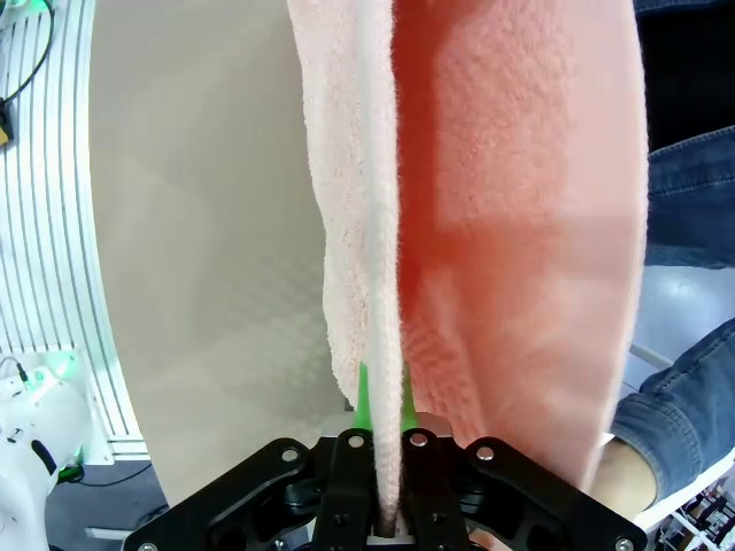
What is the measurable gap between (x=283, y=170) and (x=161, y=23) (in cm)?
25.0

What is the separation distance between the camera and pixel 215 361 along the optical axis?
1.667 feet

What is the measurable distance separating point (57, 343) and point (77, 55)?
48.7 cm

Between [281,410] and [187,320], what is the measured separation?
0.178m

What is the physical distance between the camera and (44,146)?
497 mm

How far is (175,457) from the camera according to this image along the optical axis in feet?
1.729

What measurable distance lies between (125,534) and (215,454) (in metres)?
1.736

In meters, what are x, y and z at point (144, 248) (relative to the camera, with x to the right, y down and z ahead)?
(-0.274, -0.042, 0.453)

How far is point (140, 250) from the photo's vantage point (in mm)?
453

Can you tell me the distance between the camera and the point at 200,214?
461 millimetres

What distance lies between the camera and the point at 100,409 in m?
0.619

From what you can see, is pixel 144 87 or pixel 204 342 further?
pixel 204 342

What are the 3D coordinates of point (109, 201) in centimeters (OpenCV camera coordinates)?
(-31.5, -9.9, 42.9)

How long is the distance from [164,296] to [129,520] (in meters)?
1.790

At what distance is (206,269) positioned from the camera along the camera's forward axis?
47.8cm

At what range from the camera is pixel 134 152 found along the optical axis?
0.423 metres

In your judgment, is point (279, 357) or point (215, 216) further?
point (279, 357)

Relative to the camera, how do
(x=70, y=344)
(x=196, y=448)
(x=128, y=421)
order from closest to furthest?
(x=196, y=448) → (x=70, y=344) → (x=128, y=421)

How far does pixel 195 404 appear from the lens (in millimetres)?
516

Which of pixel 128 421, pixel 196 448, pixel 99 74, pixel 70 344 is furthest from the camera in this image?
pixel 128 421

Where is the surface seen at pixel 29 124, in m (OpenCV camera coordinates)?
(-0.560, -0.261, 0.479)

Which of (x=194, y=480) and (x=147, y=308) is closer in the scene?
(x=147, y=308)

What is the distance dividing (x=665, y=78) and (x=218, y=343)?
0.601m
